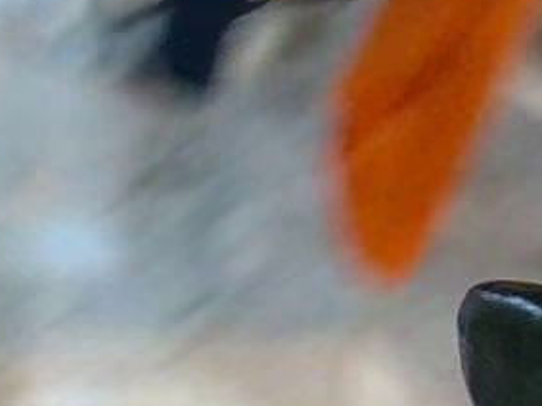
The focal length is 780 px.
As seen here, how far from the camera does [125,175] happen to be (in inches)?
35.38

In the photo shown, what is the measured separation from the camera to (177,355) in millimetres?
791

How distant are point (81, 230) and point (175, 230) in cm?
10.6

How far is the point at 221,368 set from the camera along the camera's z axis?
79.1 centimetres

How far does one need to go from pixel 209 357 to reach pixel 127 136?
11.74 inches

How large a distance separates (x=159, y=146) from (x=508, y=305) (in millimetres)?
852

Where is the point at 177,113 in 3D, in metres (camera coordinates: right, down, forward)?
(-0.118, -0.110, 0.962)

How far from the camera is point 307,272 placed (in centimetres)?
85.6

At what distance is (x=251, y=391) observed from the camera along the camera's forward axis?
2.570 feet

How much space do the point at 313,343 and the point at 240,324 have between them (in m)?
0.08

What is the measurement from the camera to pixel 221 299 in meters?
0.83

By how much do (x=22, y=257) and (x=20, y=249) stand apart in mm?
10

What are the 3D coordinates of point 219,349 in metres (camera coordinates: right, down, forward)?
(-0.055, 0.153, 0.799)

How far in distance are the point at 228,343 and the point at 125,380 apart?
0.11 m

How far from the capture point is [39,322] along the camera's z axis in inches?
31.04

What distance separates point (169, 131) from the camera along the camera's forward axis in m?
0.94

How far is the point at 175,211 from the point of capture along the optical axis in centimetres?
87.8

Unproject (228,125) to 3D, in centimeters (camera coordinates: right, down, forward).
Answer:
(-5.4, -9.5, 95.8)
